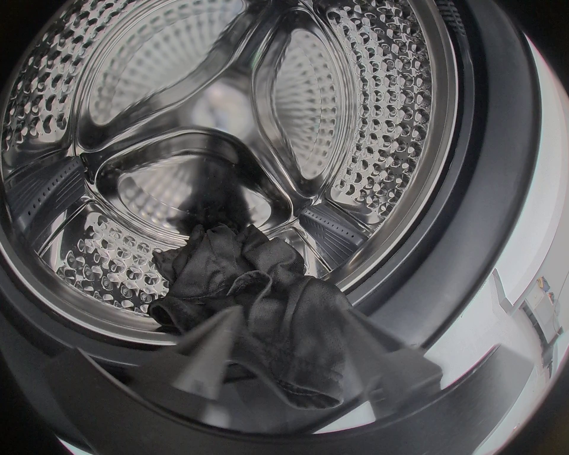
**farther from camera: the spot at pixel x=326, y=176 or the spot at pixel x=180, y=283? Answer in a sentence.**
Seen from the camera, of the spot at pixel x=326, y=176 and the spot at pixel x=180, y=283 the further one is the spot at pixel x=326, y=176.

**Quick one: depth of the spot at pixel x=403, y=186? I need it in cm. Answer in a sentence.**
The range from the camera to the spot at pixel x=403, y=186 is 18.8 cm.

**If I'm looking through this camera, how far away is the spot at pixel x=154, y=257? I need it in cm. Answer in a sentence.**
In this image, the depth of the spot at pixel x=154, y=257 is roughly 19.8 cm.

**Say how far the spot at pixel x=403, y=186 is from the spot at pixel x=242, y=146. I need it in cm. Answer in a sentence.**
The distance from the spot at pixel x=403, y=186 to the spot at pixel x=242, y=146 is 24.7 cm.

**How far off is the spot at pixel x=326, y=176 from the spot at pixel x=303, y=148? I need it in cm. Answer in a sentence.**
The direct distance between the spot at pixel x=303, y=148 and the spot at pixel x=326, y=176 works out to 8.2 cm.

